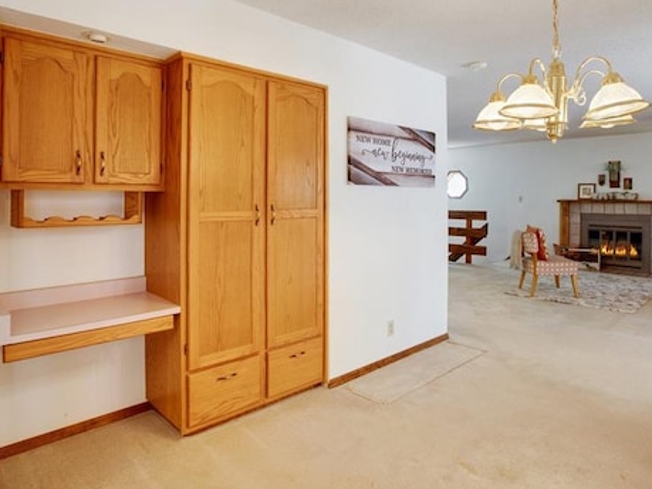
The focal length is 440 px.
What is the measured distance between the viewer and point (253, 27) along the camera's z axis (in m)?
2.66

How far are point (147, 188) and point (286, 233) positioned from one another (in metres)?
0.86

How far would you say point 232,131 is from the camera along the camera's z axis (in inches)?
100

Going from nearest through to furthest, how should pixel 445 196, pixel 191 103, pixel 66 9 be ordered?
pixel 66 9, pixel 191 103, pixel 445 196

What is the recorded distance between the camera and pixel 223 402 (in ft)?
8.62

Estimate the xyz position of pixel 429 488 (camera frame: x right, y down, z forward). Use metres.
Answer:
(0.48, 1.11, 2.04)

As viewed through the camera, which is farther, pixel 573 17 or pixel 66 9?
pixel 573 17

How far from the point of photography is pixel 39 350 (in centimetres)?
206

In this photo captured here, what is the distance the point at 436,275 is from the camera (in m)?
4.02

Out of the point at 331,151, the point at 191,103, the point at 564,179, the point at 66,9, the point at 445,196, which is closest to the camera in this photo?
the point at 66,9

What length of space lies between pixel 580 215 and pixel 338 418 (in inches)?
289

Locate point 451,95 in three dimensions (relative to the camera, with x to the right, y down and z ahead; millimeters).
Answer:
(1423, -1685, 4870)

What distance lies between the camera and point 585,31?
2.92m

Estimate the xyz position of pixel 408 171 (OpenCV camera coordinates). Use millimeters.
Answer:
(692, -613, 3623)

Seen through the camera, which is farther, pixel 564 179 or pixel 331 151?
pixel 564 179

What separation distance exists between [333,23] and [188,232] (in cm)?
165

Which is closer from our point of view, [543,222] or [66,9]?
[66,9]

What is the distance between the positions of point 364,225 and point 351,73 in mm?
1128

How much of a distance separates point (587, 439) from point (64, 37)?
3431 mm

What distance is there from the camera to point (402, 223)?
3.64m

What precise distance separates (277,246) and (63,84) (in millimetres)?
1414

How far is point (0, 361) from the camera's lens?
2.34 meters

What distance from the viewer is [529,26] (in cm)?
284
